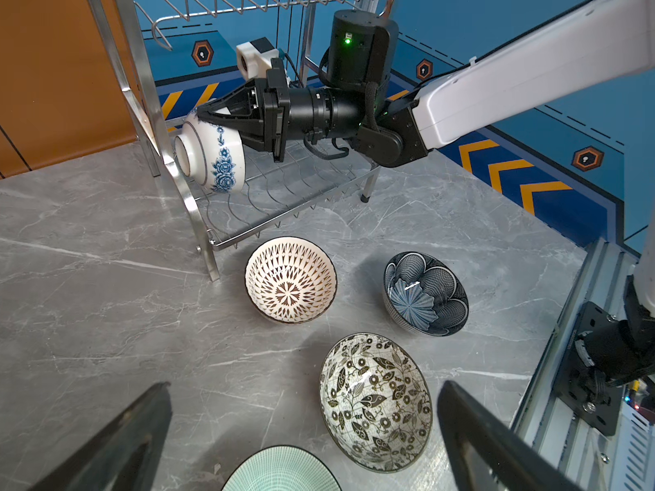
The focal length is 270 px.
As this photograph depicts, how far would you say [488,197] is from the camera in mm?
622

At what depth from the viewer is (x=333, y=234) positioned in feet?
1.524

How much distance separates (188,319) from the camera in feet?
1.088

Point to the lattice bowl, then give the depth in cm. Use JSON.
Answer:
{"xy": [290, 278], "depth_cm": 38.2}

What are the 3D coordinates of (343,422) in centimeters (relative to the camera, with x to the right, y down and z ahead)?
(1.6, 17.7, 29.8)

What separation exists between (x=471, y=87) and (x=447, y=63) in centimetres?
54.2

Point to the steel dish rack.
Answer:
(287, 199)

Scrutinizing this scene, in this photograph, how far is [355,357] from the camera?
1.084 ft

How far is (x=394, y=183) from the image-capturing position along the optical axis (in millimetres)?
583

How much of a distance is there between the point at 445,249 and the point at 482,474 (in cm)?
44.8

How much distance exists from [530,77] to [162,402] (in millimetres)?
335

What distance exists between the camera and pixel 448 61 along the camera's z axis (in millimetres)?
701

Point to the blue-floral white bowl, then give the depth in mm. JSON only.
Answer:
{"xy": [217, 161], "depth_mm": 318}

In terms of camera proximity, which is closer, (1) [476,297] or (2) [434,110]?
(2) [434,110]

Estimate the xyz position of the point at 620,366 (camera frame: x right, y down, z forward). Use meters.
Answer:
(0.371, 0.144, 0.383)

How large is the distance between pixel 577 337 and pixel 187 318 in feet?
1.816

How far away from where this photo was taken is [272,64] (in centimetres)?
32.4

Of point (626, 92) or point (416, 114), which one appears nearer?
point (416, 114)

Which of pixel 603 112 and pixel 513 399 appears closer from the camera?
pixel 513 399

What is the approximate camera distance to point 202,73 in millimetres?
548
